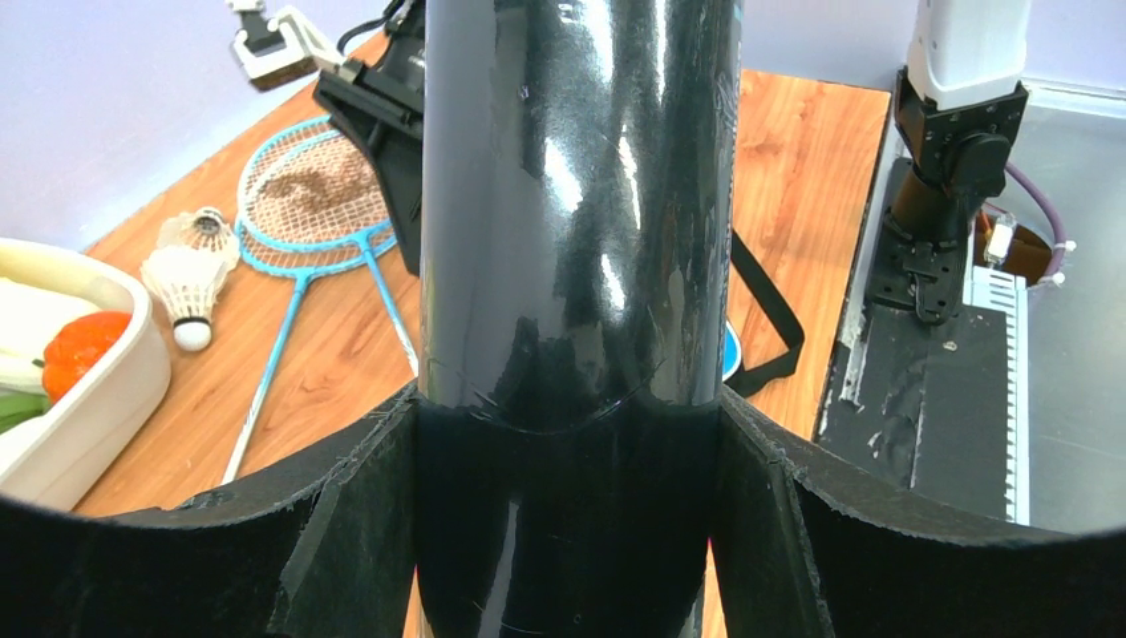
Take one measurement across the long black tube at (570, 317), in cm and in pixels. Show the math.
Real size: about 5.6 cm
Opposite edges: (424, 315), (721, 321)
Size in the image = sqrt((721 - 424)^2 + (321 - 315)^2) = 297 px
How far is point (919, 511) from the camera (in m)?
0.07
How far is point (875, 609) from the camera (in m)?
0.07
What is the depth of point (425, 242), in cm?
11.1
